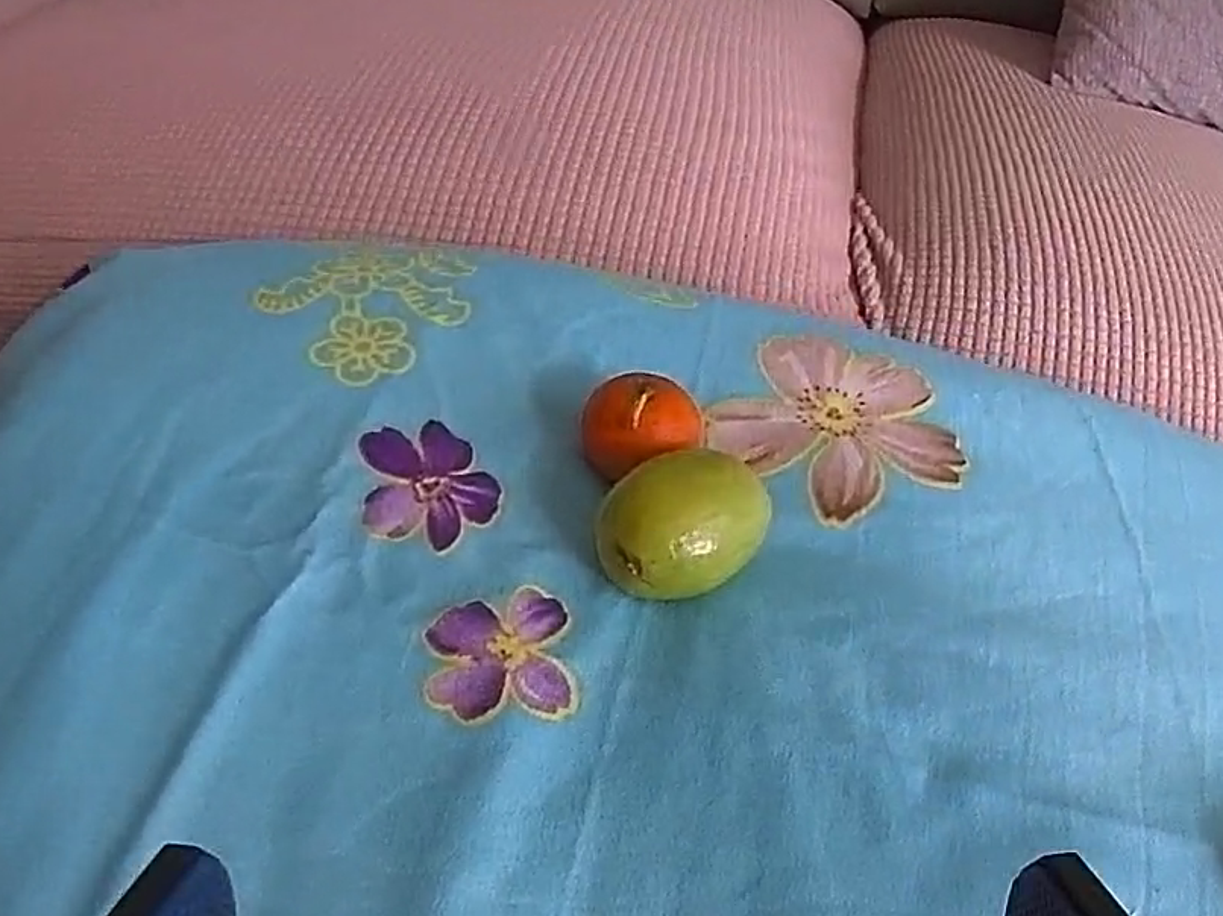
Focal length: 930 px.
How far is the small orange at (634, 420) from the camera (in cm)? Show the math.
Real size ≈ 3.5 cm
Opposite edges: (581, 443), (691, 397)
Size in the image = √((691 − 581)² + (443 − 397)²) = 119 px
Distance from the camera = focal length × real size / size in the image = 930 × 3.5 / 119 = 27.4 cm
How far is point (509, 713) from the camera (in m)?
0.231
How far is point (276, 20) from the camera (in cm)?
50.3
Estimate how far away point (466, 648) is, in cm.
23.9
